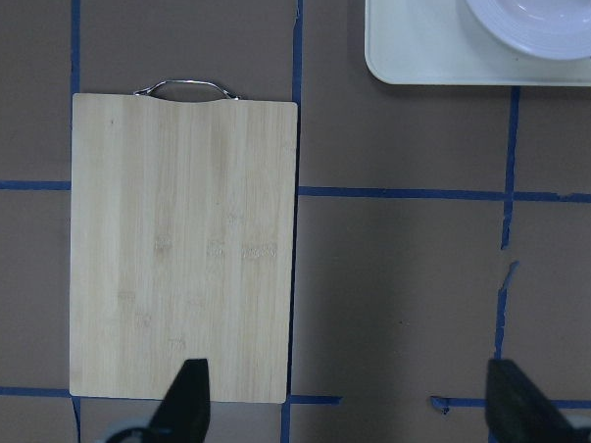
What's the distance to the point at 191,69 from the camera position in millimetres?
497
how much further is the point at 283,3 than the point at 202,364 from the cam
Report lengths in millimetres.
348
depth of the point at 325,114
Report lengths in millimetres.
499
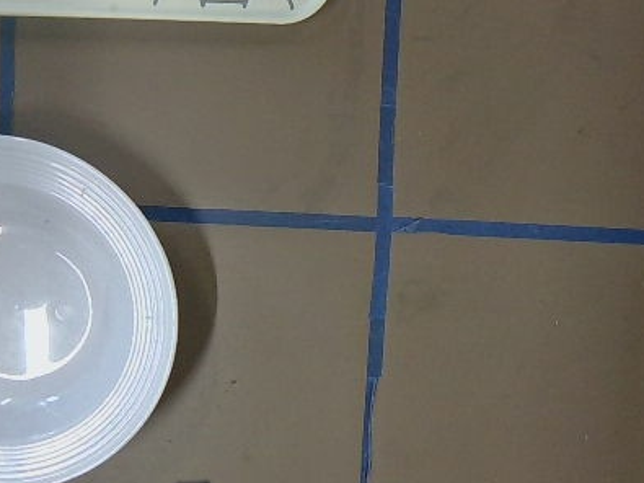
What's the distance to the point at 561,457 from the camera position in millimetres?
505
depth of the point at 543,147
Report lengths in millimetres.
481
